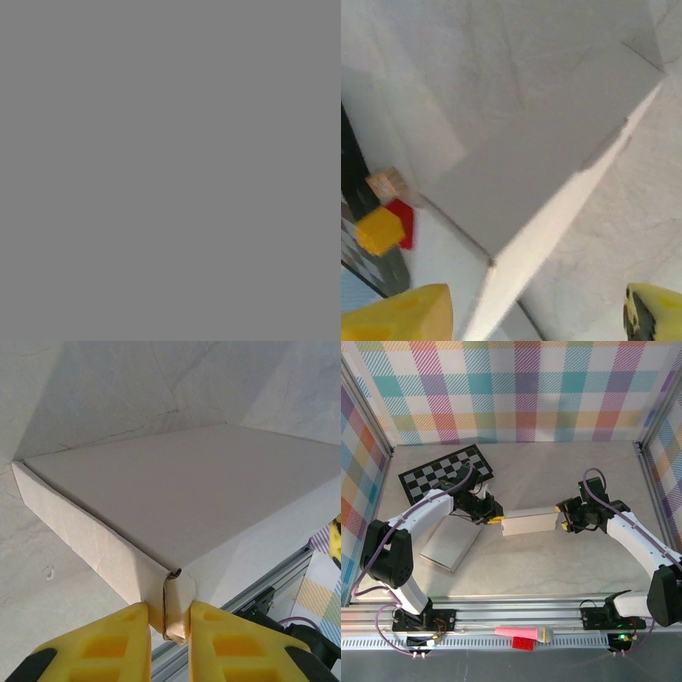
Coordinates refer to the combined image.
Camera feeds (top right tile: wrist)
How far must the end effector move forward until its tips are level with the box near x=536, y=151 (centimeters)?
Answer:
4.6 centimeters
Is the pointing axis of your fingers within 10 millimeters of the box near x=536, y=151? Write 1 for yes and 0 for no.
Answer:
0
